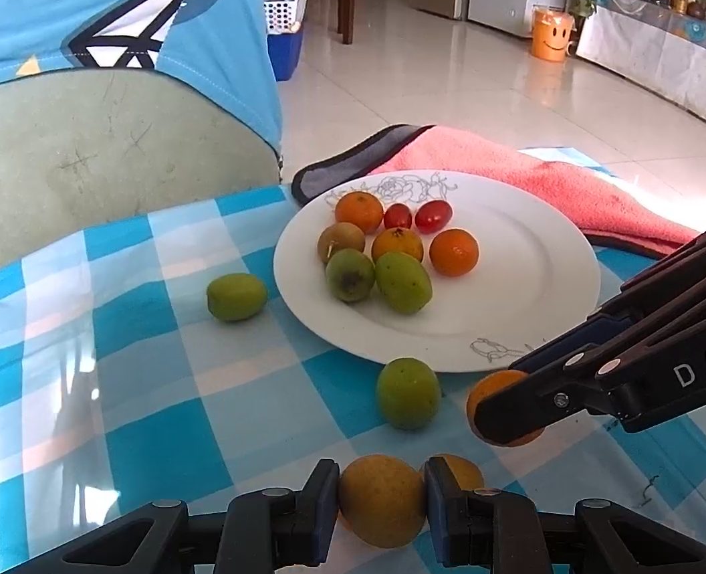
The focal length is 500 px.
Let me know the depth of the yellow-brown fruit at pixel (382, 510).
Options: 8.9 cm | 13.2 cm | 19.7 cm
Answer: 13.2 cm
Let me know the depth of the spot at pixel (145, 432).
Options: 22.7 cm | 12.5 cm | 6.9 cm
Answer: 22.7 cm
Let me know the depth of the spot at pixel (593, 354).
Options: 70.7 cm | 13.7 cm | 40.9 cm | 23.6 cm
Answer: 13.7 cm
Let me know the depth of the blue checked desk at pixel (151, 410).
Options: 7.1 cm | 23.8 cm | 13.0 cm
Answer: 23.8 cm
